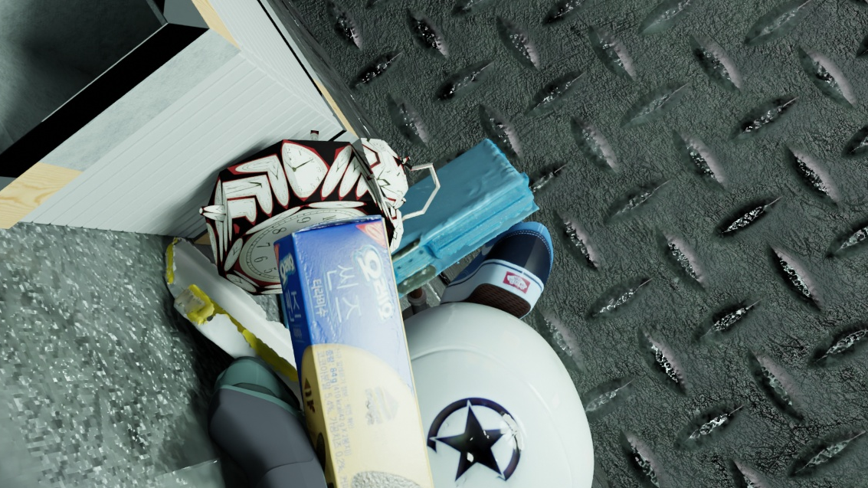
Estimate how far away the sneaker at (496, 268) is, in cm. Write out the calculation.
Edges: (540, 222), (465, 302)
Real span parallel to the image plane ≈ 11.7 cm
Span in the image = √((540 - 465)² + (302 - 222)²) = 110 px
Focal length ≈ 700 px
Distance from the camera = focal length × real span / span in the image = 700 × 11.7 / 110 = 74.5 cm
